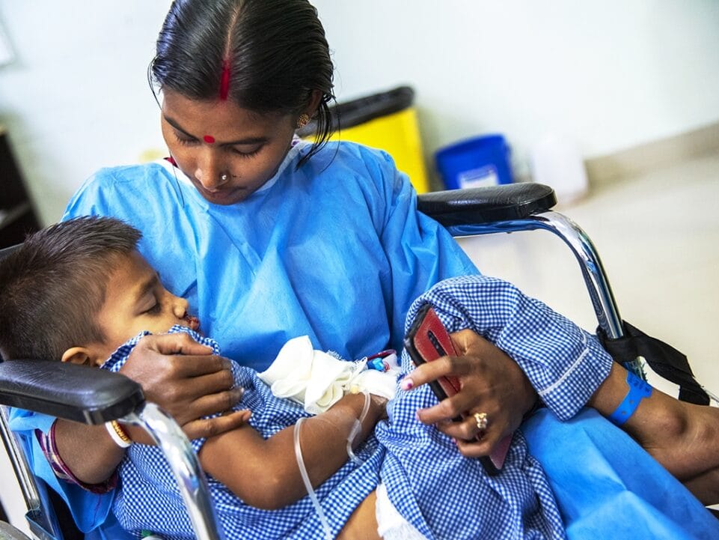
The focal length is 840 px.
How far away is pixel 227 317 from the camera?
1.28 metres

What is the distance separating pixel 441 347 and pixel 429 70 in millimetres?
2842

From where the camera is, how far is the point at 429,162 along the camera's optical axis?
152 inches

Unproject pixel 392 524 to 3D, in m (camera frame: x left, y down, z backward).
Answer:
(-0.04, 0.30, -0.99)

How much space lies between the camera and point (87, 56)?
3.49 m

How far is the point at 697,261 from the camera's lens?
2670mm

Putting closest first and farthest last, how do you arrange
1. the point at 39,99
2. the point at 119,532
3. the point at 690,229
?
the point at 119,532, the point at 690,229, the point at 39,99

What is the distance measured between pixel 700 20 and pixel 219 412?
3.20m

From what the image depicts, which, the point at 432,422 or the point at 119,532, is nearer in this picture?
the point at 432,422

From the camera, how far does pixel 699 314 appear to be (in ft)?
7.68

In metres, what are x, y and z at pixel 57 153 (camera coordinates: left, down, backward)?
(1.30, -0.50, -3.59)

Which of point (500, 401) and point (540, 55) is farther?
point (540, 55)

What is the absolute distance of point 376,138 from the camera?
353cm

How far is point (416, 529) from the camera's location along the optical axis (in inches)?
38.7

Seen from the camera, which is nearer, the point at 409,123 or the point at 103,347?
the point at 103,347

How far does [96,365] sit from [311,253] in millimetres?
383

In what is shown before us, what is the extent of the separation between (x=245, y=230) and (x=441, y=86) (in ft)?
8.40

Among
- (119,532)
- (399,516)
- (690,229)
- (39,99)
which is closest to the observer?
(399,516)

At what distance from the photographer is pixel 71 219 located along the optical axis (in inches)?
49.4

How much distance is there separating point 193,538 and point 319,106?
0.66m

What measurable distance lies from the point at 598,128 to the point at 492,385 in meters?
2.88

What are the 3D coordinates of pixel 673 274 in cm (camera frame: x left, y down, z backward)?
(-98, 1, -263)

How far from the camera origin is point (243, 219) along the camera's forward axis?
1335mm
